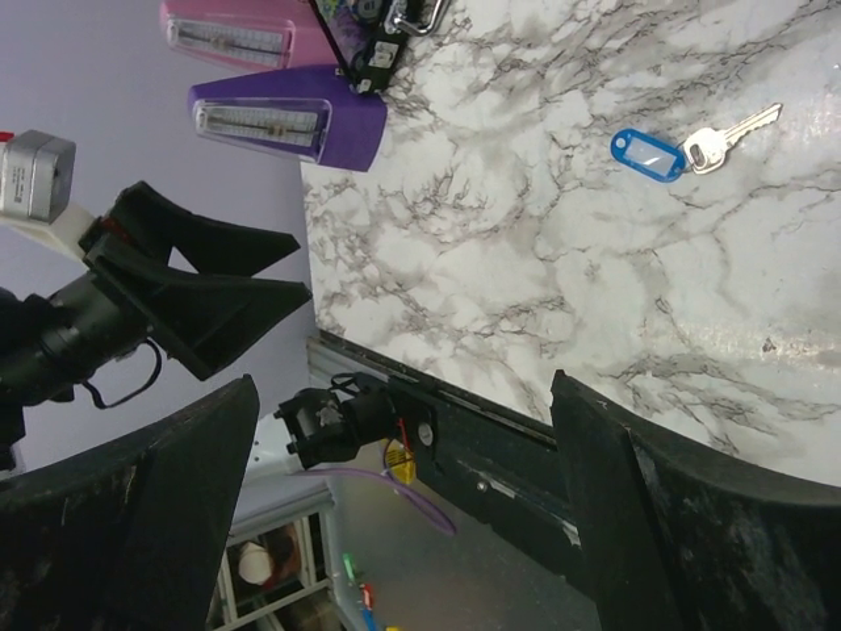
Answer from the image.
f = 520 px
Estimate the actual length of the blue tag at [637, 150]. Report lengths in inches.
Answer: A ruler laid along the blue tag at [637, 150] would read about 1.9 inches.
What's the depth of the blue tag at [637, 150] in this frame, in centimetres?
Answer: The estimated depth of the blue tag at [637, 150] from the camera is 33.5 centimetres.
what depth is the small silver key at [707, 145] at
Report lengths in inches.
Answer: From where the picture was taken, the small silver key at [707, 145] is about 12.2 inches away.
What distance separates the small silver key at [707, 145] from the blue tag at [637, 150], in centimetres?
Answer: The blue tag at [637, 150] lies at a distance from the small silver key at [707, 145] of about 4.1 centimetres.
